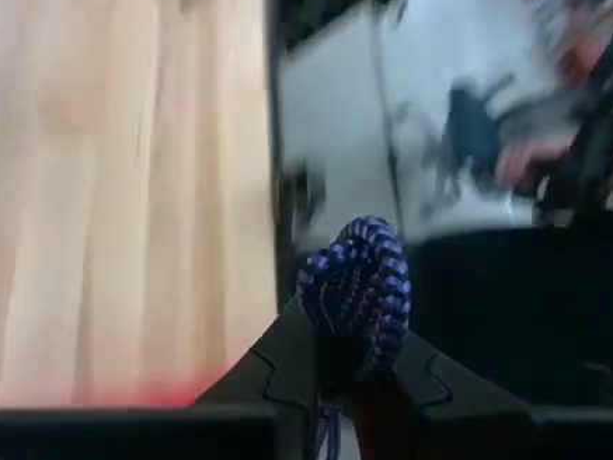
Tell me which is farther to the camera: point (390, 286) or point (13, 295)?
point (13, 295)

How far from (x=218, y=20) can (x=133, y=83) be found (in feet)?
0.508

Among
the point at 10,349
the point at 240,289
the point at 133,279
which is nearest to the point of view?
the point at 10,349

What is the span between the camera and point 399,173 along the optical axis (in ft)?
8.035

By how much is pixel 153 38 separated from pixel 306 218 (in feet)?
0.730

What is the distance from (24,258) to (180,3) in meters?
0.307

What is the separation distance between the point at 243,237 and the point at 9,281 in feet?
0.670

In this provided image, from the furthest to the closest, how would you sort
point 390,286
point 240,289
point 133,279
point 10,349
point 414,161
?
point 414,161 > point 240,289 > point 133,279 > point 10,349 > point 390,286

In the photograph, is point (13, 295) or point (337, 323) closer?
point (337, 323)

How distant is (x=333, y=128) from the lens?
6.820 feet

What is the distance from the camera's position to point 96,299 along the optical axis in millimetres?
316

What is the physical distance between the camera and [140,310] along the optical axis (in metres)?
0.339

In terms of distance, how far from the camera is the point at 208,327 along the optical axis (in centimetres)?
37.9

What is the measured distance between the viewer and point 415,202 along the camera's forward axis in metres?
2.497

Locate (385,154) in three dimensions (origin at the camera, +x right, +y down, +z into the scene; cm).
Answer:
(40.6, -39.0, 239.3)

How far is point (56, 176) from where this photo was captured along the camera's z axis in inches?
12.55

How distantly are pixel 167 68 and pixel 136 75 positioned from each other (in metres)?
0.037

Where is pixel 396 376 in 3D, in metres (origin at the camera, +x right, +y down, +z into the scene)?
(0.013, 0.021, 0.067)

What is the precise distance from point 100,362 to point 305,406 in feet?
0.964

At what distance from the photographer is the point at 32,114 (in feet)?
1.041

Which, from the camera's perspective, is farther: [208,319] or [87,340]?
[208,319]

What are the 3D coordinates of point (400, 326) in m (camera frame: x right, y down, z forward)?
(0.016, 0.016, 0.076)

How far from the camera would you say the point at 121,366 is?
31.5 cm
